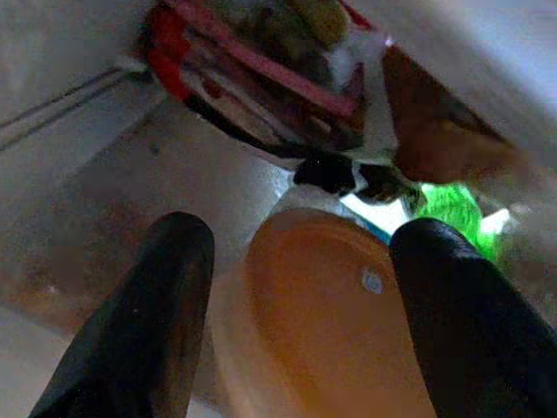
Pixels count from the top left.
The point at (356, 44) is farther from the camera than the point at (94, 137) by 9.0 centimetres.
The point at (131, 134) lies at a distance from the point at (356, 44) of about 19.6 centimetres.
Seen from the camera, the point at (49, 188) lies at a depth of 20.4 centimetres.
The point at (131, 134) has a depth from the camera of 26.6 centimetres.
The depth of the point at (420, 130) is 29.1 centimetres.
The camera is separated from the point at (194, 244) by 8.7 centimetres.
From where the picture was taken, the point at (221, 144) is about 31.9 centimetres away.
